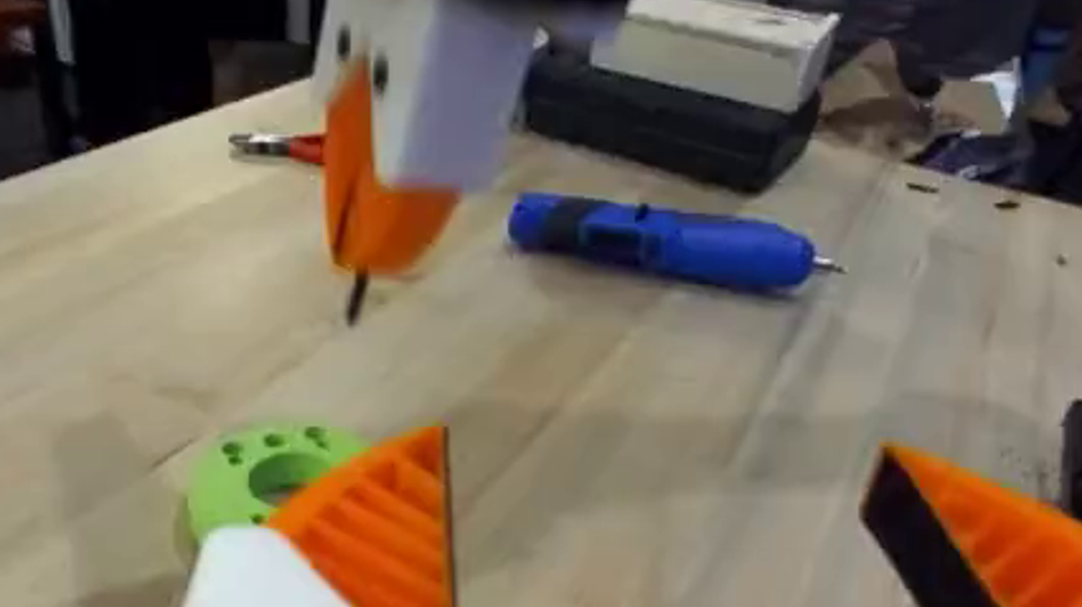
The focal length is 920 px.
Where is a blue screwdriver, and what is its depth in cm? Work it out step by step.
Pixel: (732, 252)
Edge pixels: (509, 223), (838, 267)
Size in the image = √((838 − 509)² + (267 − 223)²) = 332 px
Actual size ≈ 24.0 cm
Distance from the camera = focal length × actual size / size in the image = 920 × 24.0 / 332 = 66.5 cm
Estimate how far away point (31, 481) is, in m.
0.418
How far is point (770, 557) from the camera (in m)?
0.421
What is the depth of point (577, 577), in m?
0.399
